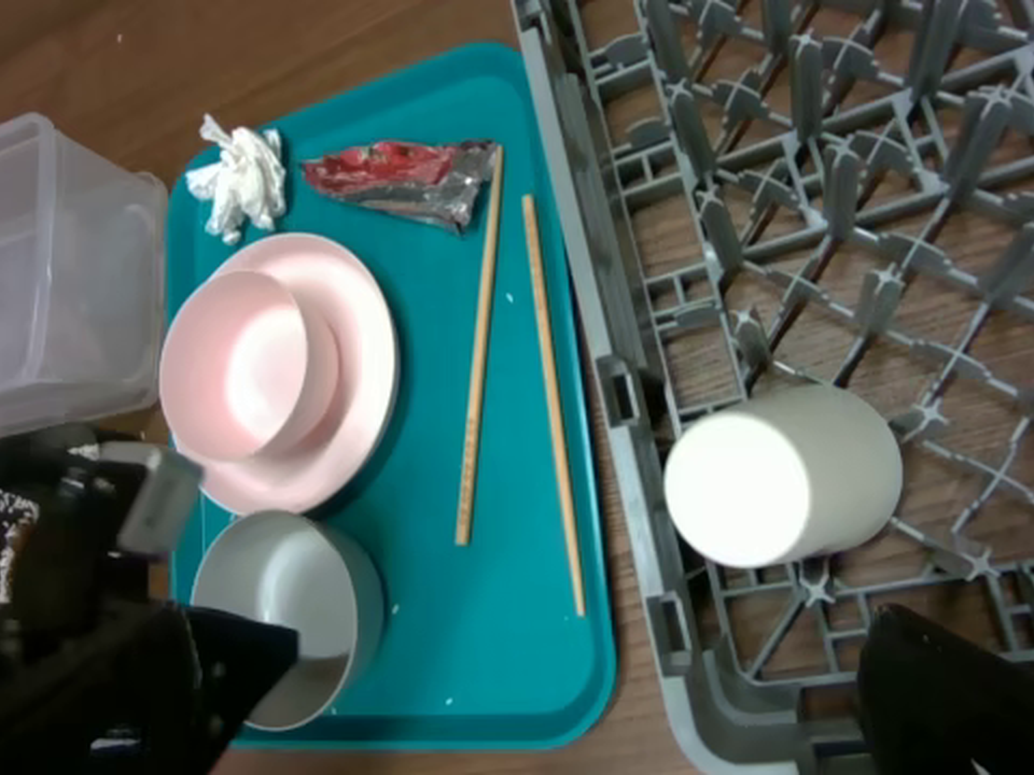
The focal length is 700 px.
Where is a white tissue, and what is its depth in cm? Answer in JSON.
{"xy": [240, 181], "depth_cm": 47.7}
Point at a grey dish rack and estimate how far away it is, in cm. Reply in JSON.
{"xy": [925, 168], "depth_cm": 32.3}
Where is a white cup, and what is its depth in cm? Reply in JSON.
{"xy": [785, 466], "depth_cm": 23.8}
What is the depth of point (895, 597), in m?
0.311
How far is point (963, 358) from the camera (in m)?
0.293
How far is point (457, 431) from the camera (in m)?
0.414
